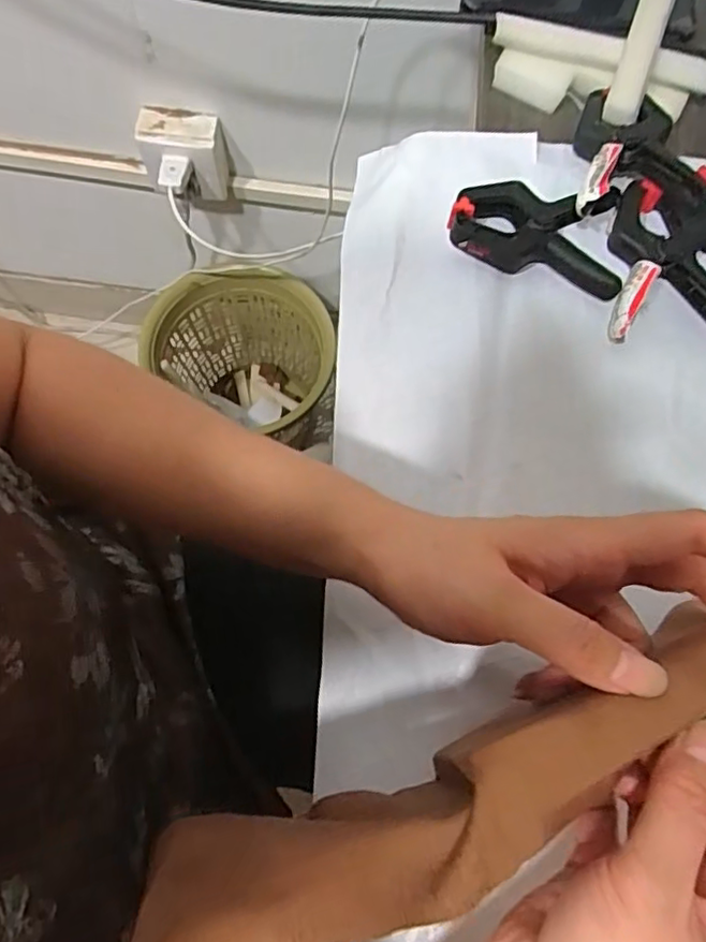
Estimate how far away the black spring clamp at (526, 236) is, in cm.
40.0
